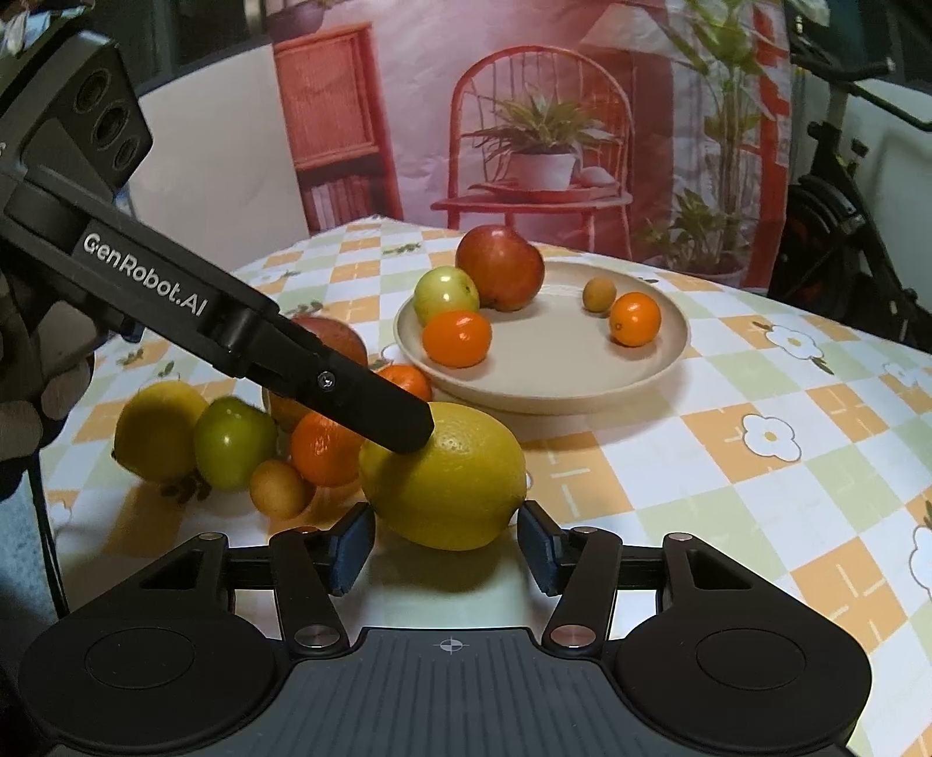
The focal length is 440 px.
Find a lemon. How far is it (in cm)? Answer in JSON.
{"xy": [451, 495], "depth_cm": 13.0}
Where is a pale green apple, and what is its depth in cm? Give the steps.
Position in the image: (444, 287)
Endpoints: (413, 301), (475, 284)
Size in pixels = √((475 − 413)² + (301 − 284)²) = 64 px
Real size ≈ 4.4 cm
Distance = focal length × real size / size in pixels = 440 × 4.4 / 64 = 30.3 cm
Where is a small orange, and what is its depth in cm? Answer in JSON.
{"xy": [635, 311], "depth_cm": 26.0}
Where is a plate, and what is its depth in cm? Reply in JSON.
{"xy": [554, 361], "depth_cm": 27.3}
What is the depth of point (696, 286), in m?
0.366
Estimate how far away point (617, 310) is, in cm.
26.8
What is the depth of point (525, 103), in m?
0.737
